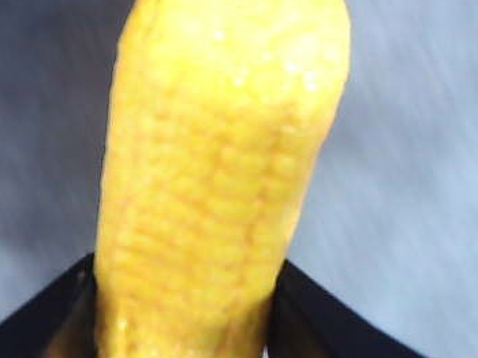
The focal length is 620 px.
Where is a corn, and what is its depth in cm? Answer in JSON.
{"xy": [230, 75], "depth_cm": 9.0}
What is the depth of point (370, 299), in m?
0.160
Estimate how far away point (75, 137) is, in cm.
14.4
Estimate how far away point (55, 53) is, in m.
0.139
